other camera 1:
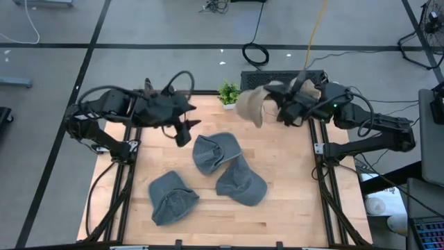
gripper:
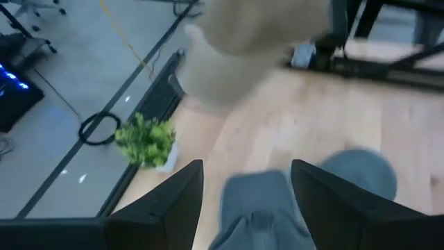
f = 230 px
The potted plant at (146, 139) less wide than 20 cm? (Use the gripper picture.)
Yes.
